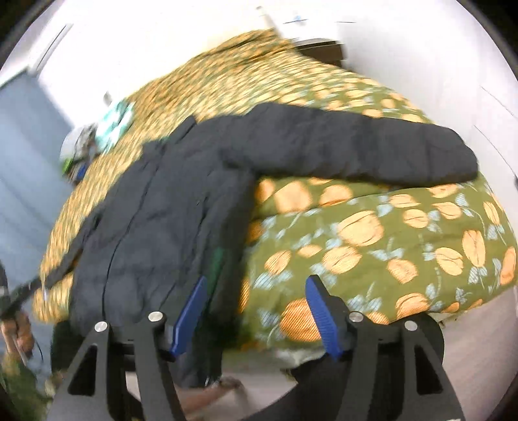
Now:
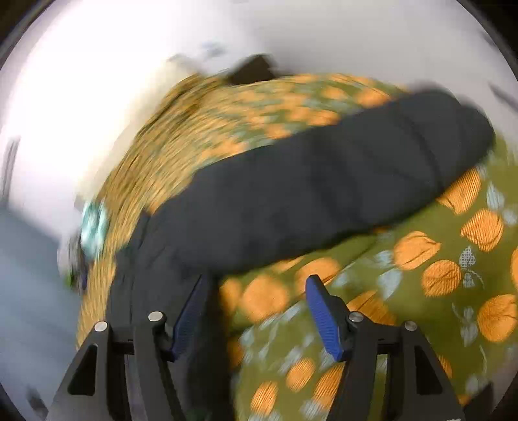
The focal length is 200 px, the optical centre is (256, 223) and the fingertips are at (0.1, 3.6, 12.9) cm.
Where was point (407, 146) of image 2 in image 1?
[419, 151]
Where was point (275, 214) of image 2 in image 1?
[320, 147]
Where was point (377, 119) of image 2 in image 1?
[406, 127]
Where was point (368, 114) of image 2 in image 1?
[402, 122]
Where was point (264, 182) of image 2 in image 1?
[319, 128]
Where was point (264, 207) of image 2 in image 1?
[314, 141]
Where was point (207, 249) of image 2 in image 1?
[258, 152]
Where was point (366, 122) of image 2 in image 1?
[399, 125]
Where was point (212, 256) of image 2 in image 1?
[260, 158]
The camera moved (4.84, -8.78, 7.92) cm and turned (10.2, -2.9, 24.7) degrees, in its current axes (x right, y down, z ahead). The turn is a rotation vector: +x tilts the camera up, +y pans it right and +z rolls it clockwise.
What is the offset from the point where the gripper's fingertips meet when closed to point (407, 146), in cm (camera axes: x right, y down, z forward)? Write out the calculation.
In image 1: (419, 151)
Lens distortion: too large to triangulate
Depth ≈ 13.2 cm
Right of the camera ≈ 13.8 cm
Down from the camera ≈ -7.0 cm
From the fingertips = (right, down, depth) - fingertips = (13.8, -7.0, 13.2) - (0.1, 3.6, 12.9) = (13.7, -10.6, 0.3) cm
Between the fingers? no
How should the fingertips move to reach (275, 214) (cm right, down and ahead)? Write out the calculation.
In image 1: (320, 147)
Lens distortion: too large to triangulate
Depth ≈ 20.6 cm
Right of the camera = (x - centre x) * depth / focal length = (275 - 256) * 20.6 / 200 = 2.0 cm
Down from the camera = (y - centre y) * depth / focal length = (214 - 223) * 20.6 / 200 = -0.9 cm
From the fingertips = (right, down, depth) - fingertips = (2.0, -0.9, 20.6) - (0.1, 3.6, 12.9) = (1.9, -4.5, 7.7) cm
Between the fingers? no
